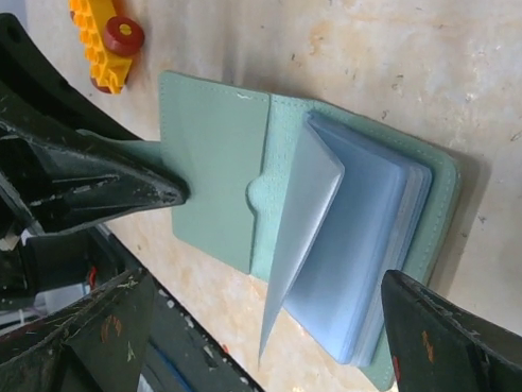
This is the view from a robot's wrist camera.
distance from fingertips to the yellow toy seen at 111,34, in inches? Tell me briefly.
10.1 in away.
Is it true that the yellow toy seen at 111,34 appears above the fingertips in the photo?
Yes.
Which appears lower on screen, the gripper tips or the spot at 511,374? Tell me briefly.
In the camera image, the spot at 511,374 appears lower than the gripper tips.
